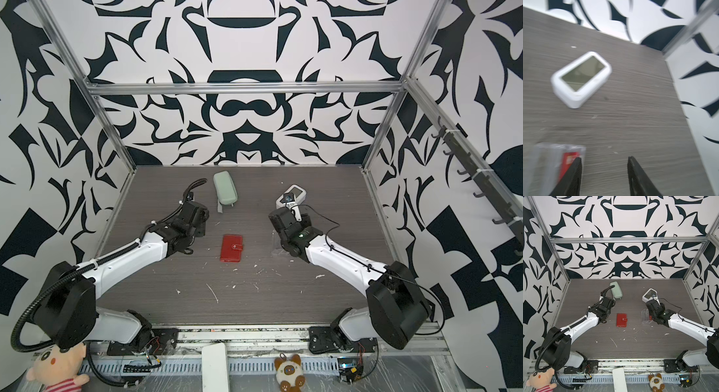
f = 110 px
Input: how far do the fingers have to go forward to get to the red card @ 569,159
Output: 56 mm.
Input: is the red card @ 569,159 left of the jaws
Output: Yes.
